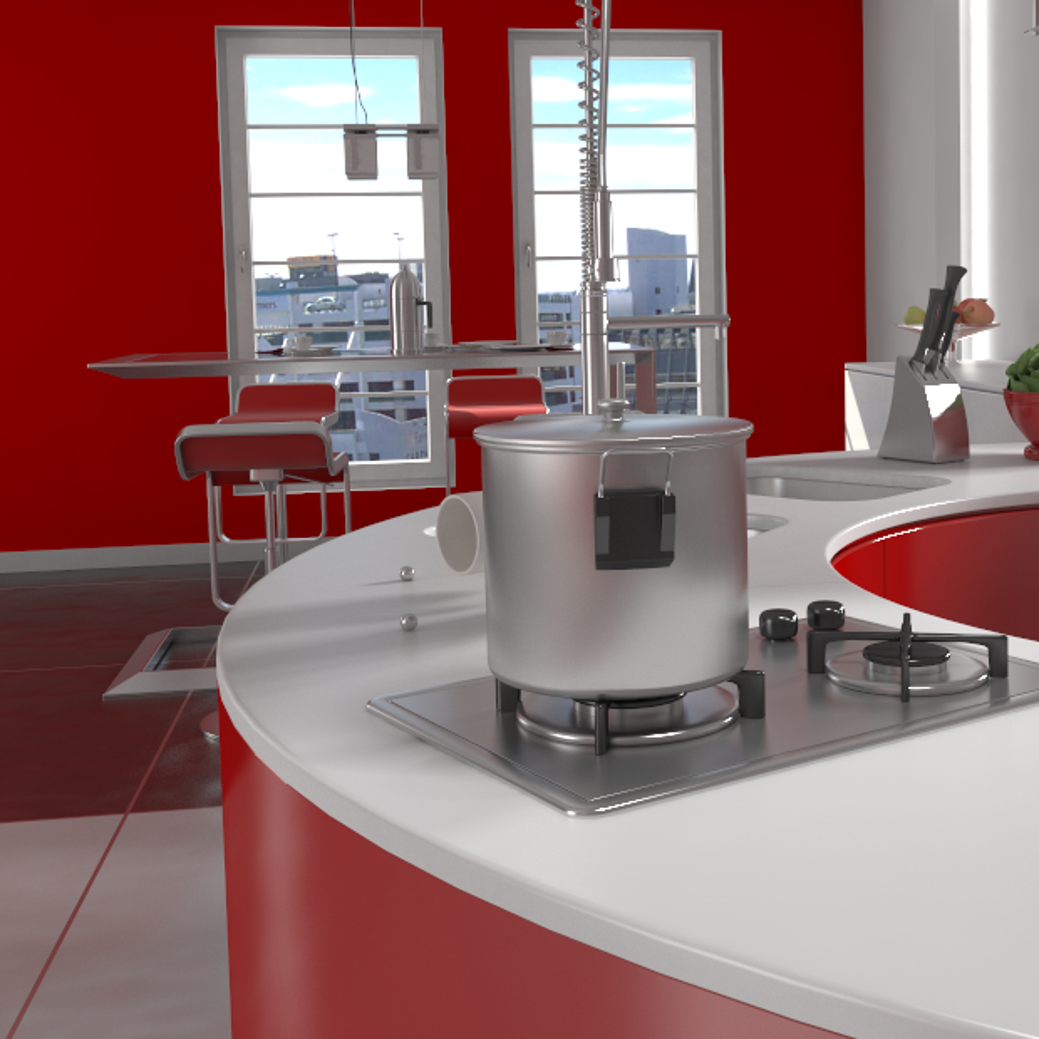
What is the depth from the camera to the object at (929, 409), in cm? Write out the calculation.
Edges: (903, 356), (903, 460)
True size parallel to the image plane: about 17.8 cm
Size in the image = 460 - 356 = 104 px
Focal length: about 1490 px
Distance = focal length * true size / size in the image = 1490 * 17.8 / 104 = 255.0 cm
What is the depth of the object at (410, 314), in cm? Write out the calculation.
Edges: (406, 264), (406, 355)
True size parallel to the image plane: about 30.1 cm
Size in the image = 355 - 264 = 91 px
Distance = focal length * true size / size in the image = 1490 * 30.1 / 91 = 492.8 cm
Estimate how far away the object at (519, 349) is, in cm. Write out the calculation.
Edges: (481, 347), (558, 347)
True size parallel to the image plane: about 24.4 cm
Size in the image = 558 - 481 = 77 px
Distance = focal length * true size / size in the image = 1490 * 24.4 / 77 = 472.2 cm
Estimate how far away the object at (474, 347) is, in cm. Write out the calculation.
Edges: (436, 348), (502, 345)
True size parallel to the image plane: about 21.9 cm
Size in the image = sqrt((502 - 436)^2 + (348 - 345)^2) = 66 px
Distance = focal length * true size / size in the image = 1490 * 21.9 / 66 = 494.4 cm
